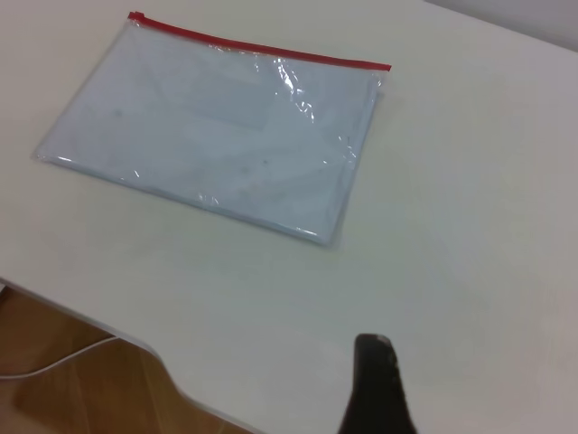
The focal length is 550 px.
### Depth reading at the whole bag near [217, 126]?
23.7in

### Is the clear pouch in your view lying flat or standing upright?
Lying flat

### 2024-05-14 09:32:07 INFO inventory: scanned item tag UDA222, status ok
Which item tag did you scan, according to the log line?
UDA222

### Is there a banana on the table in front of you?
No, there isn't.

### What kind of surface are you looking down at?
It is a plain white tabletop above a brown floor.

